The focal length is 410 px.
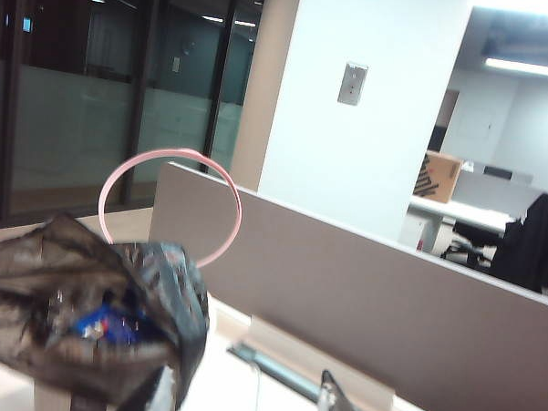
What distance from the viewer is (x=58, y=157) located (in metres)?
3.272

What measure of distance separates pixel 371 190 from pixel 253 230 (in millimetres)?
1798

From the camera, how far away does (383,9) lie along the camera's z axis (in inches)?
91.91

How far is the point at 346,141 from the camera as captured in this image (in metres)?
2.521

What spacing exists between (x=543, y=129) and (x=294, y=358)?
17.069 ft

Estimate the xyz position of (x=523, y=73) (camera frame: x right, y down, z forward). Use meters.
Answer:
(3.055, -1.617, 5.043)

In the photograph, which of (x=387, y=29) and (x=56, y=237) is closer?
(x=56, y=237)

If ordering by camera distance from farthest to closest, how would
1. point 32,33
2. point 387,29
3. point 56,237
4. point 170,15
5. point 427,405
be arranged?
point 170,15 → point 32,33 → point 387,29 → point 427,405 → point 56,237

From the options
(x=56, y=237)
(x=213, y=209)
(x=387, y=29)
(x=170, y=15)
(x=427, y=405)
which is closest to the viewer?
(x=56, y=237)

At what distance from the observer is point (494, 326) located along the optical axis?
2.520 feet

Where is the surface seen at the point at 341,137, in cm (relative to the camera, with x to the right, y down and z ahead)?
(40.8, -41.3, 250.0)

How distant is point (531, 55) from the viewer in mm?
5040

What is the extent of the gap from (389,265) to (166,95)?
3.632 metres

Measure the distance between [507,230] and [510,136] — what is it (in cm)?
278.3

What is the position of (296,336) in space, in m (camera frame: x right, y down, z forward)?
(0.056, 0.319, 1.006)

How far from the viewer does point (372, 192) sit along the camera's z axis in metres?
2.694

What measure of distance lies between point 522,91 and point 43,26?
5.112 m

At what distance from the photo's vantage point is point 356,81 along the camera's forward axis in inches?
95.34

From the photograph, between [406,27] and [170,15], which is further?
[170,15]

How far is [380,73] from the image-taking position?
2447 millimetres

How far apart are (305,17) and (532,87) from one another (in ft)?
13.281

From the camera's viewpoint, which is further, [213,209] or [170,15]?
[170,15]

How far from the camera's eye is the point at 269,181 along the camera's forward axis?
2.454 meters
